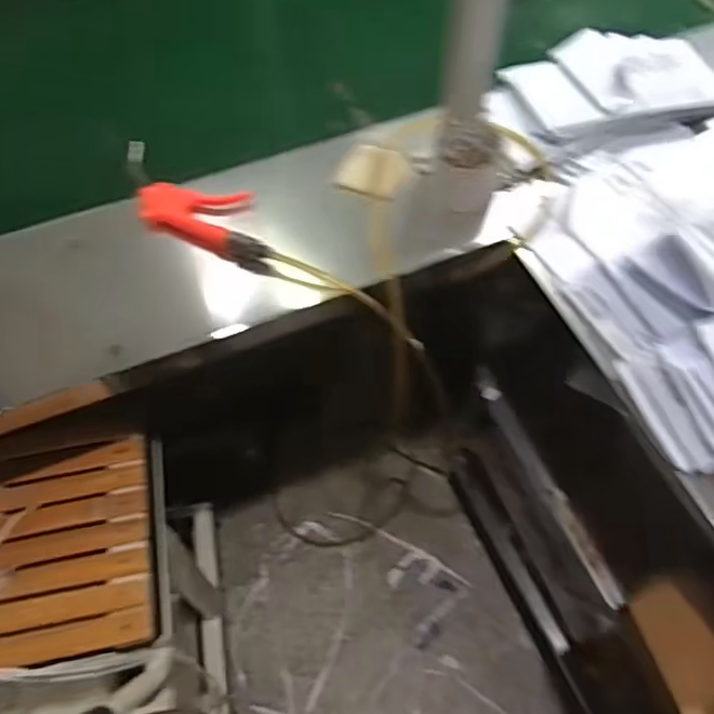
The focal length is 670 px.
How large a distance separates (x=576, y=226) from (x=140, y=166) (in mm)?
541

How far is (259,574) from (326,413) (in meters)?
0.34

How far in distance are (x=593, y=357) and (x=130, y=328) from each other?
55.5 cm

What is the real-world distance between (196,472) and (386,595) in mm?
435

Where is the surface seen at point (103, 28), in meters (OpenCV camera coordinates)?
(-0.408, -0.529, 1.082)

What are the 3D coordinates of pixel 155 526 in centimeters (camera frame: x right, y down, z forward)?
(-24.3, 20.3, 80.8)

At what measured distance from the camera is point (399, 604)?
1259 mm

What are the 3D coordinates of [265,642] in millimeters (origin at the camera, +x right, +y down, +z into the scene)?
(-166, 518, 1221)

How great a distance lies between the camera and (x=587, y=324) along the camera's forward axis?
28.35 inches

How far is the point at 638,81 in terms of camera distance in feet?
2.81

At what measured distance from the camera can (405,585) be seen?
127.6 cm

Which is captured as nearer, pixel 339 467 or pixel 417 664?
pixel 417 664

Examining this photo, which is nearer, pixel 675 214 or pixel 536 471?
pixel 675 214

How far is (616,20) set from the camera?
1.13 meters

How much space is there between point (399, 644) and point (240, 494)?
414 millimetres

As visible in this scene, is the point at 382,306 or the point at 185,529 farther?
the point at 185,529

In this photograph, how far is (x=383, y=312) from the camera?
768 millimetres

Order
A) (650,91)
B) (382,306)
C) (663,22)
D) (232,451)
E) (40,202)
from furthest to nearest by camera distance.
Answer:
(232,451) → (663,22) → (40,202) → (650,91) → (382,306)

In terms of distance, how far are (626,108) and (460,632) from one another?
0.93 metres

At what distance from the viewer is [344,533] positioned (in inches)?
52.27

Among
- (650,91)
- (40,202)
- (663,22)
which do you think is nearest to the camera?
(650,91)

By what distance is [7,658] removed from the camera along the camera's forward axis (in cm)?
70.4

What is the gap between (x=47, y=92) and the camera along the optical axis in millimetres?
1013
